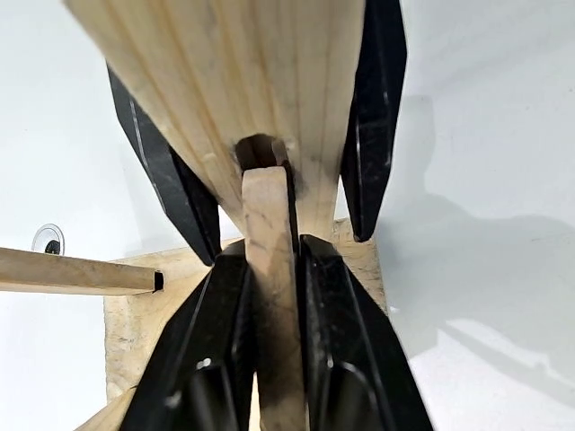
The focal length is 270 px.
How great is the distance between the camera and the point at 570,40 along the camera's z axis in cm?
15.6

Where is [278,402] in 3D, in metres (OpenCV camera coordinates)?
(-0.002, 0.043, 0.067)

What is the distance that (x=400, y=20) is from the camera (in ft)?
0.21

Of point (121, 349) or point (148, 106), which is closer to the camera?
point (148, 106)

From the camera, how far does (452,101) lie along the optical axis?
17.5cm

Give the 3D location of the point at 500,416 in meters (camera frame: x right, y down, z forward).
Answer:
(0.122, 0.107, 0.154)

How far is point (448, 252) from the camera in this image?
0.17 meters

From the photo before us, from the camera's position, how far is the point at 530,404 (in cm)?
15.1

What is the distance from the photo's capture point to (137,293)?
0.22m

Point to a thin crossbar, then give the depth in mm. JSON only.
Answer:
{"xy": [269, 216], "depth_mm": 71}

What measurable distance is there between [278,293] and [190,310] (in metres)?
0.02

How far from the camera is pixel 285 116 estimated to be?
6.1cm

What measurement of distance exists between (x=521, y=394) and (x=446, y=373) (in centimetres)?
3.9

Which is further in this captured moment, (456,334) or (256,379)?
(456,334)

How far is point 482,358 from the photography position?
0.525 ft

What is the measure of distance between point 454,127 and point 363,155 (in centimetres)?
14.2

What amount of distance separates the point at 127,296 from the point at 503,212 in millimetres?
289

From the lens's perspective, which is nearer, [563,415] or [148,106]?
[148,106]
